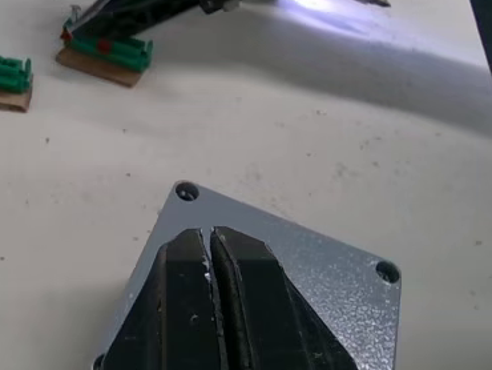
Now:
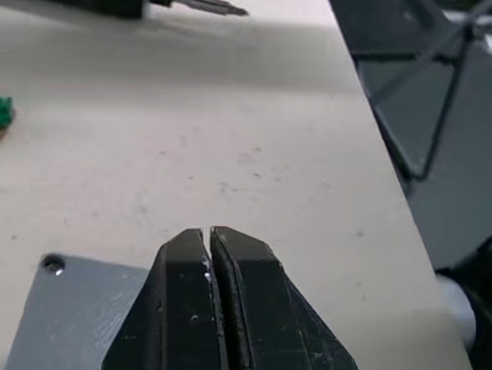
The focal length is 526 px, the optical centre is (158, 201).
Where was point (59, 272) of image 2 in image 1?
[191, 200]
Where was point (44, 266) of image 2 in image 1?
[176, 193]
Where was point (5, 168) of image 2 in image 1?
[130, 110]
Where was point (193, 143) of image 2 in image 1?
[316, 122]
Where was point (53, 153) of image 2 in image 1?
[177, 105]
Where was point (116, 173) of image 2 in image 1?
[236, 136]
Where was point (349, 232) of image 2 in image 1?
[467, 241]
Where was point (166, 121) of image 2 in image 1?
[291, 97]
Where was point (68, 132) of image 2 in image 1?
[194, 88]
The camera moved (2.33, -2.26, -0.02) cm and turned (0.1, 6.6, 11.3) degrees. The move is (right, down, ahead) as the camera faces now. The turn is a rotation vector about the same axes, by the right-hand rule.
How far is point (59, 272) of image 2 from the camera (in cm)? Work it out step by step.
In image 1: (191, 200)
Lens distortion: small
Without the rotation = (191, 200) rotated by (-0.1, -6.6, -11.3) degrees = (130, 200)
Shift in y = 200 − 272 = -72 px
Pixels from centre = 200 − 201 = -1 px
Depth = (focal length × move down − pixels from centre × move ahead) ÷ shift = (526 × (-2.26) − (-1) × (-0.02)) ÷ (-72) = (-1188.76 − 0.02) ÷ (-72) = -1188.78 ÷ (-72) = 16.5 cm
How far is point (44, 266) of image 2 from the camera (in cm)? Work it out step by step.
In image 1: (176, 193)
Lens distortion: small
Without the rotation = (176, 193) rotated by (-0.1, -6.6, -11.3) degrees = (114, 196)
Shift in x = 114 − 44 = 70 px
Pixels from centre = 114 − 158 = -44 px
Depth = (focal length × move right − pixels from centre × move ahead) ÷ shift = (526 × 2.33 − (-44) × (-0.02)) ÷ 70 = (1225.58 − 0.88) ÷ 70 = 1224.7 ÷ 70 = 17.5 cm
